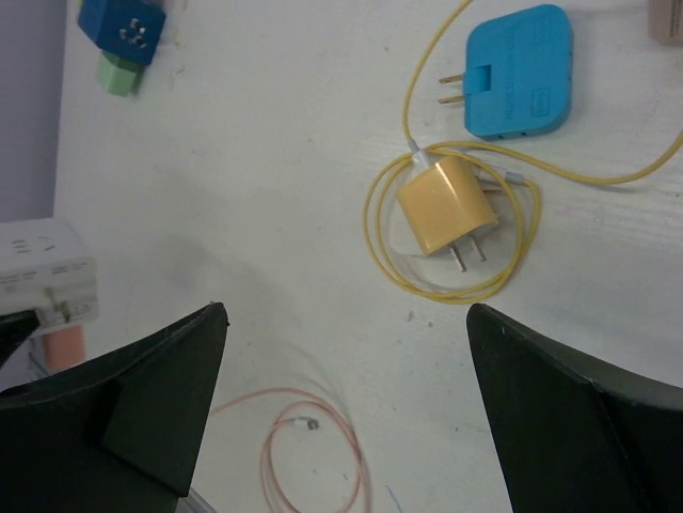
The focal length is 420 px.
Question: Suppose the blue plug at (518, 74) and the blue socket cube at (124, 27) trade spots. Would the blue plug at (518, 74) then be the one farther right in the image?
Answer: no

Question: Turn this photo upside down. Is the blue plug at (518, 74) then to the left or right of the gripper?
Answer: left

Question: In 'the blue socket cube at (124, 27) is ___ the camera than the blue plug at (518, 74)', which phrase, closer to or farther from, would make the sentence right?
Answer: farther from

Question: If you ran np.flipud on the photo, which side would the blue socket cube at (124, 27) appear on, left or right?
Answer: left

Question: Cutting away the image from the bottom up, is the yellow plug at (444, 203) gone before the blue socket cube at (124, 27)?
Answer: yes

